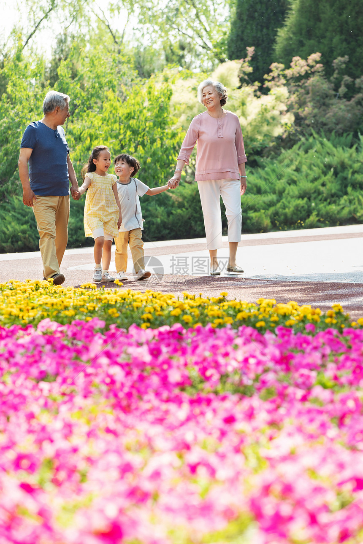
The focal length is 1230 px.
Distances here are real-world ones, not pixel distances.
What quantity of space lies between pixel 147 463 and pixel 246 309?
4967 mm

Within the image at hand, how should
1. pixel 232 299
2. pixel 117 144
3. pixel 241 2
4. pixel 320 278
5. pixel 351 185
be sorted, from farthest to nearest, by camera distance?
1. pixel 241 2
2. pixel 351 185
3. pixel 117 144
4. pixel 320 278
5. pixel 232 299

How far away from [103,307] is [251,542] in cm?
642

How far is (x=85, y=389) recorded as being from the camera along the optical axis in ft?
17.1

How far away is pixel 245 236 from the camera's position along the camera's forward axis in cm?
2895

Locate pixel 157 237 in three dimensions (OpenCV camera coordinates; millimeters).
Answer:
(-607, -886, 31187)

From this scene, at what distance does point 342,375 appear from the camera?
5.37 metres

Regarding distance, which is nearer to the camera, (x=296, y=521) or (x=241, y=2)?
(x=296, y=521)

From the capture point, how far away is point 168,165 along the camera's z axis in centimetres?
3344

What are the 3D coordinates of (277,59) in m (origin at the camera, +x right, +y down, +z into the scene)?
(4.31, -9.60, 55.28)

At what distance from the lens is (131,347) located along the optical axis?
6281mm

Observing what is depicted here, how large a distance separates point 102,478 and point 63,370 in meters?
2.41

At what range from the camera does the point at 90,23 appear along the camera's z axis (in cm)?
5997

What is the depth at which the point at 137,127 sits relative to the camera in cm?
3241

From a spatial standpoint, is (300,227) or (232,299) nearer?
(232,299)

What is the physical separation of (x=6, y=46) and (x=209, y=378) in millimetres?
36414

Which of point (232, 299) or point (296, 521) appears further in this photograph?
point (232, 299)

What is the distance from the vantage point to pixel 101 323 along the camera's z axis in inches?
294

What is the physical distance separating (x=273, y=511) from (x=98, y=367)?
2.80 meters

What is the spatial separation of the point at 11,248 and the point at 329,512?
84.0 ft

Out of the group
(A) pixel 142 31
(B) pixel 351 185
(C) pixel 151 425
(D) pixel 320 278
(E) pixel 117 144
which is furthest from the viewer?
(A) pixel 142 31

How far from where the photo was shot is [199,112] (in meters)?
43.6

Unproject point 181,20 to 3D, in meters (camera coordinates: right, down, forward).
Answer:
(-0.01, -14.66, 71.37)
